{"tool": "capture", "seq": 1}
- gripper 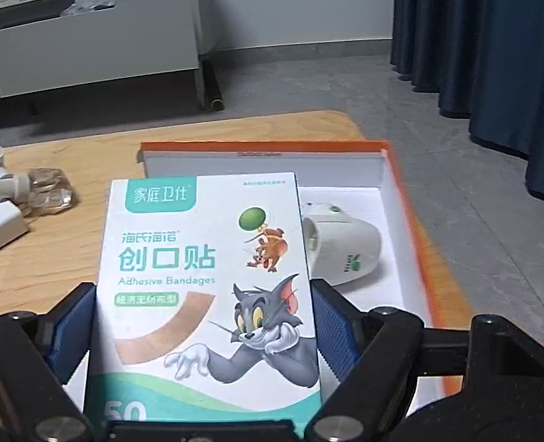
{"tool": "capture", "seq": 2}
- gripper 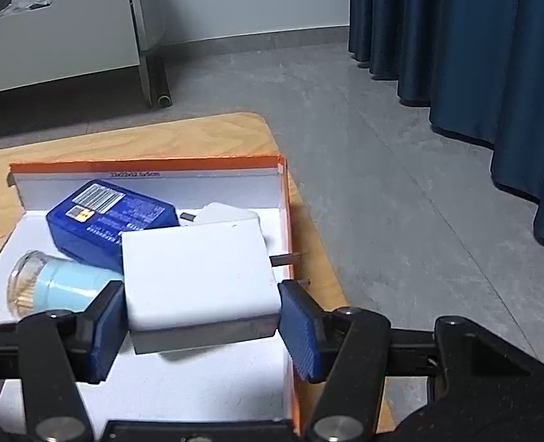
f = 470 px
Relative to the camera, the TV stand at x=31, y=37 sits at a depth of 98.4 centimeters.
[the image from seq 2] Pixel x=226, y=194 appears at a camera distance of 33.9 centimeters.
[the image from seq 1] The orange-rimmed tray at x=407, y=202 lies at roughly 32.8 centimeters from the camera.
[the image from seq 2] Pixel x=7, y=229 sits 33.9 centimeters from the camera.
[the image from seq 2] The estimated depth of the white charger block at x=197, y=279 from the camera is 12.9 centimeters.
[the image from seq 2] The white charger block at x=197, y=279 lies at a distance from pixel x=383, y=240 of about 76.8 centimeters.
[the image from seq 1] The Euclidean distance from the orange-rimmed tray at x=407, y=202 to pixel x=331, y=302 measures 22.7 centimeters.
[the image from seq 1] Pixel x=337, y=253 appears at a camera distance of 29.1 centimeters.
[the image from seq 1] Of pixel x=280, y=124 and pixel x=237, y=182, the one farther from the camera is pixel x=280, y=124.
